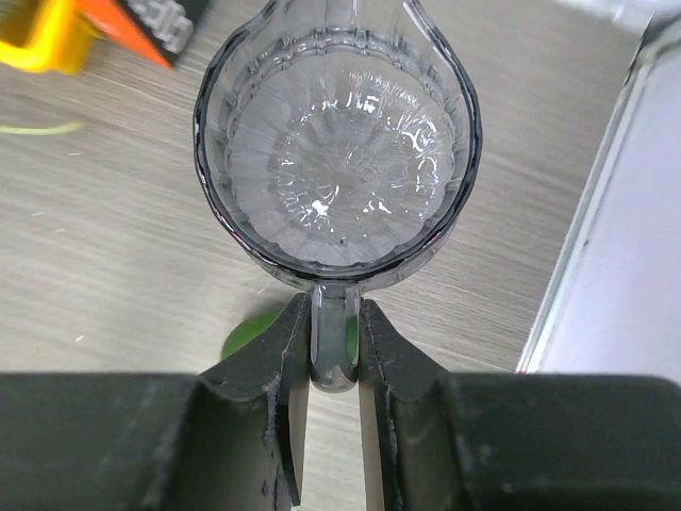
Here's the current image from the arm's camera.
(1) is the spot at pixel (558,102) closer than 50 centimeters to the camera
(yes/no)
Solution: Yes
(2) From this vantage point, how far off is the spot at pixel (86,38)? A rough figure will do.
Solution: The spot at pixel (86,38) sits about 32 centimeters away.
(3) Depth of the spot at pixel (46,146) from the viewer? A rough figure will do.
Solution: The spot at pixel (46,146) sits about 34 centimeters away.
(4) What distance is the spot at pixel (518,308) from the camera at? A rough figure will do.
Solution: It's about 38 centimeters away.
